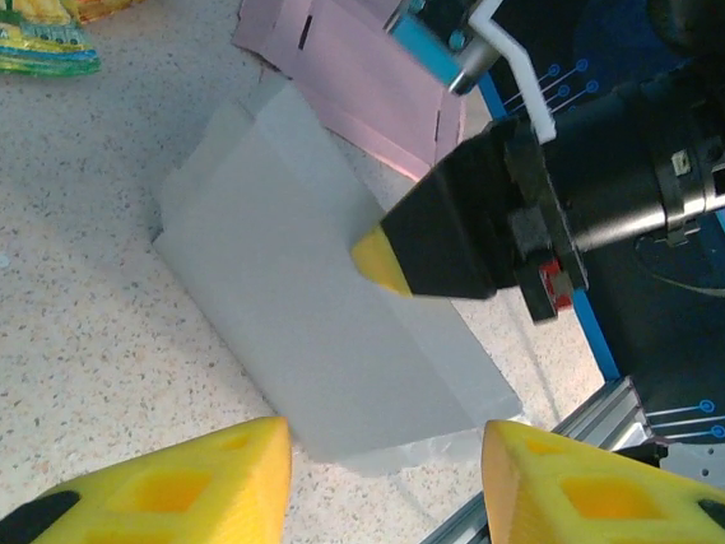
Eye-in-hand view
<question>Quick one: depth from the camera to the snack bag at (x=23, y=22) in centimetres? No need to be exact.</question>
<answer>Approximately 32 cm</answer>
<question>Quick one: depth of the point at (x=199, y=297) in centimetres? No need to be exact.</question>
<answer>Approximately 35 cm</answer>
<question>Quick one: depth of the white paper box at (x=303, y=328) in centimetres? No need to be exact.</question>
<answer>Approximately 29 cm</answer>
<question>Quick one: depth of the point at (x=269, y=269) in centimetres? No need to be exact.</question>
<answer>Approximately 28 cm</answer>
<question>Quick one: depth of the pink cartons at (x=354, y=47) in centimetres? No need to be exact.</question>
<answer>Approximately 55 cm</answer>
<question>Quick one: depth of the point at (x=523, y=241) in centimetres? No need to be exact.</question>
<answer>Approximately 17 cm</answer>
